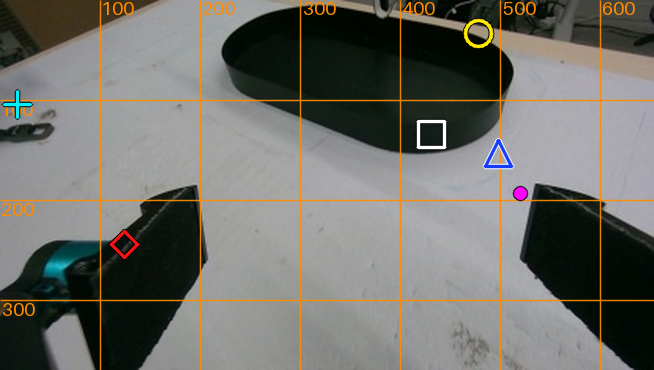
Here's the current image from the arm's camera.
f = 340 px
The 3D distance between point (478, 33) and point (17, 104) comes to 55.7 centimeters.
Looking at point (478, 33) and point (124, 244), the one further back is point (478, 33).
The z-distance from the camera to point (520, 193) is 22.3 centimeters.
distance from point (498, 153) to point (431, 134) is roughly 5.5 centimeters
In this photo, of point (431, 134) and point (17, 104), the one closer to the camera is point (431, 134).
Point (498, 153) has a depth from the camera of 24.9 centimeters.
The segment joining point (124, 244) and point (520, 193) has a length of 23.2 centimeters.
